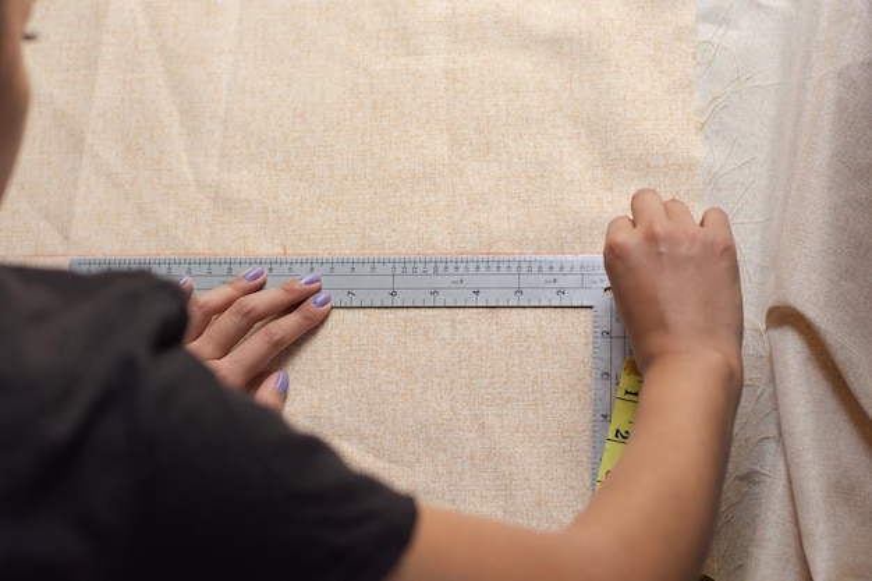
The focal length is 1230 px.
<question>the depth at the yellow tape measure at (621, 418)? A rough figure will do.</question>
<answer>Looks like 0.73 meters.</answer>
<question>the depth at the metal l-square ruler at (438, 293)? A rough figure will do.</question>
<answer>Looks like 0.77 meters.</answer>
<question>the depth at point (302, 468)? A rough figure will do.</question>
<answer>Looks like 0.52 meters.</answer>
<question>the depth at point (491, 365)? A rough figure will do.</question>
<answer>Looks like 0.76 meters.</answer>
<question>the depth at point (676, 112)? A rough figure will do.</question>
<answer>Looks like 0.78 meters.</answer>
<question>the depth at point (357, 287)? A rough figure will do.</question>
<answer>Looks like 0.78 meters.</answer>
